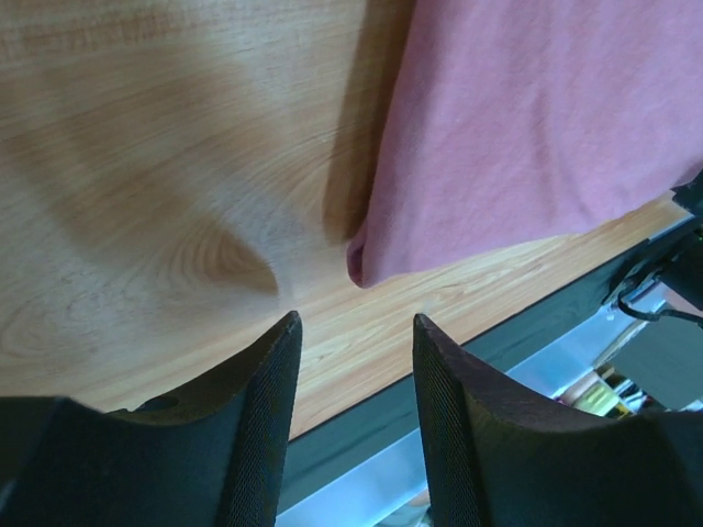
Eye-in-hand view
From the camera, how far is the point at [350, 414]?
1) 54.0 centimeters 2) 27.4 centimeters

2)

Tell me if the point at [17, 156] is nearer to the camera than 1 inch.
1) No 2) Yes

1)

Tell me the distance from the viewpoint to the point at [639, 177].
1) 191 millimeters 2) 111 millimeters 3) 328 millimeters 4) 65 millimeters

1)

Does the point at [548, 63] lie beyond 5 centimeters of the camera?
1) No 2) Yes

2)

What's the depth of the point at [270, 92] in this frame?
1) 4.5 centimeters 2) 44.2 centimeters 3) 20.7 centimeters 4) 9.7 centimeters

4)

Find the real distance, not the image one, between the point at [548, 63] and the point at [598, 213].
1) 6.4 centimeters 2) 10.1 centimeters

2)

